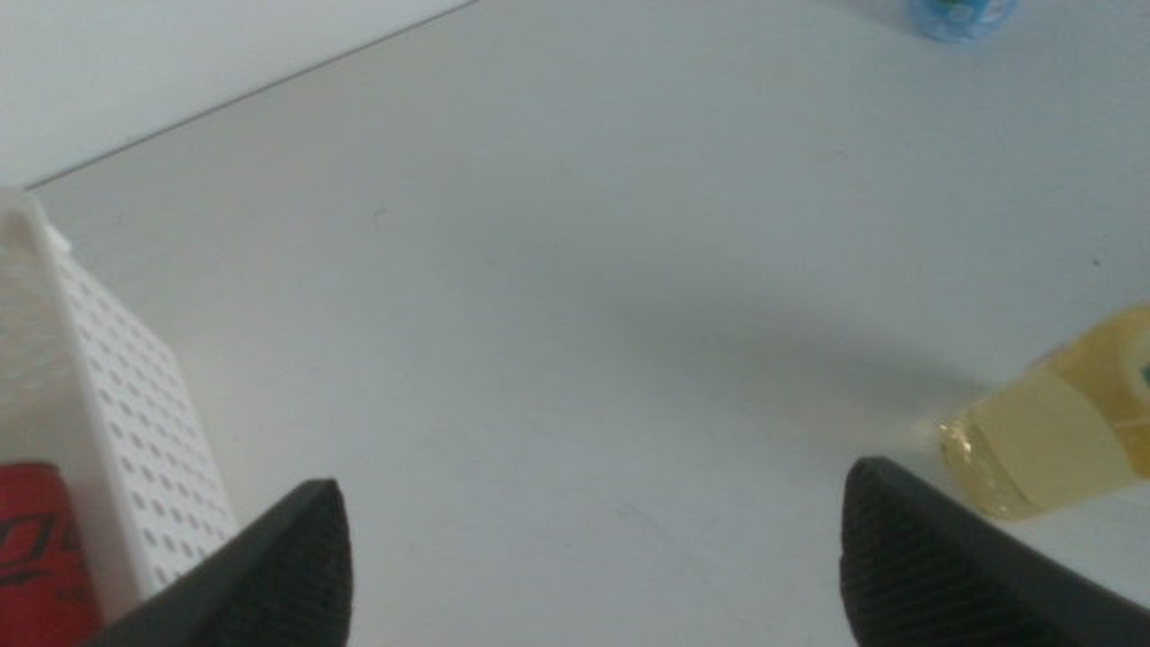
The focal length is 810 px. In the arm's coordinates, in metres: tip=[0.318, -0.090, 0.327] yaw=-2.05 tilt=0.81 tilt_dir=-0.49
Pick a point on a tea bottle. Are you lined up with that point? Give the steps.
Tea bottle: at (1061, 441)
Going straight down, the gripper lands: below the picture
Error right in the picture ≈ 0.201 m
Error up in the picture ≈ 0.075 m
Picture right, in the arm's axes = (cos(yaw), sin(yaw)) = (cos(-2.05), sin(-2.05)) = (-0.461, -0.887)
Picture up, in the arm's axes = (-sin(yaw), cos(yaw)) = (0.887, -0.461)
Move = error right · picture right + error up · picture up = 0.201 · (-0.461, -0.887) + 0.075 · (0.887, -0.461) = (-0.026, -0.213) m
Target = tip + move = (0.318, -0.090) + (-0.026, -0.213) = (0.292, -0.303) m
Length of the move = √((-0.026)² + (-0.213)²) = 0.215 m
Lined up (within 0.02 m)? 0.215 ≥ 0.02, so no
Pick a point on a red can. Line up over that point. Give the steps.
Red can: at (36, 550)
Going straight down, the gripper lands: below the picture
Error right in the picture ≈ -0.238 m
Error up in the picture ≈ 0.043 m
Picture right, in the arm's axes = (cos(yaw), sin(yaw)) = (cos(-2.05), sin(-2.05)) = (-0.461, -0.887)
Picture up, in the arm's axes = (-sin(yaw), cos(yaw)) = (0.887, -0.461)
Move = error right · picture right + error up · picture up = -0.238 · (-0.461, -0.887) + 0.043 · (0.887, -0.461) = (0.148, 0.191) m
Target = tip + move = (0.318, -0.090) + (0.148, 0.191) = (0.466, 0.101) m
Length of the move = √(0.148² + 0.191²) = 0.242 m
Lined up before the move (within 0.02 m)? 0.242 ≥ 0.02, so no
